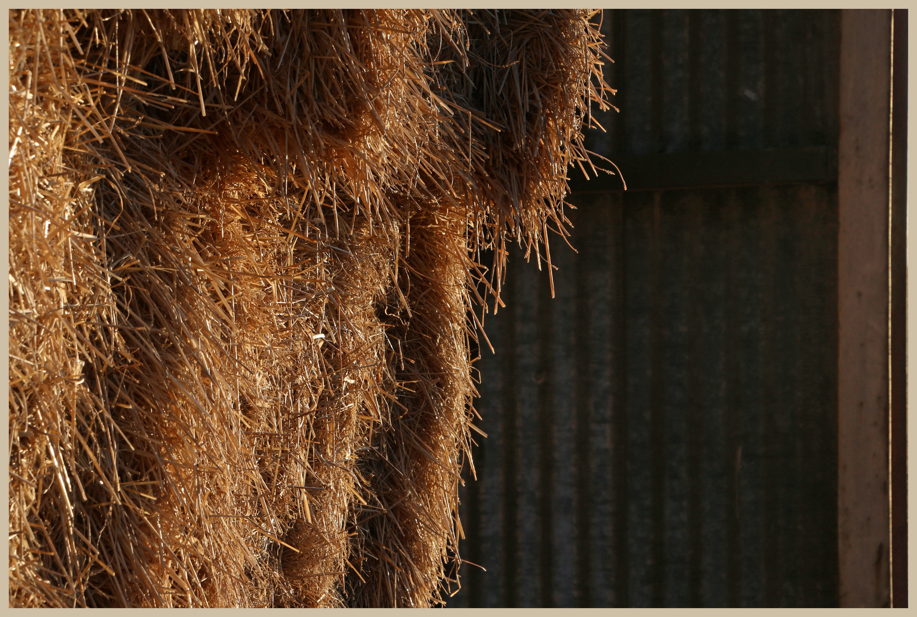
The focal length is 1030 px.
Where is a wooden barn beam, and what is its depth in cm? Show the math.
Position in the image: (865, 307)
Opposite edges: (865, 13), (865, 605)
Span in the image = 605 - 13 = 592 px
Actual span ≈ 163.1 cm
Distance from the camera = focal length × actual span / span in the image = 1030 × 163.1 / 592 = 283.8 cm
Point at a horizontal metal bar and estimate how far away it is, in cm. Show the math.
Position in the image: (715, 169)
Opposite edges: (571, 178), (835, 161)
Span in the image = √((835 - 571)² + (178 - 161)²) = 265 px
Actual span ≈ 74.9 cm
Distance from the camera = focal length × actual span / span in the image = 1030 × 74.9 / 265 = 291.1 cm
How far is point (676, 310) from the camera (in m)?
2.98
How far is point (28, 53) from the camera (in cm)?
152.8
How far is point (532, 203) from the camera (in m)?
2.06
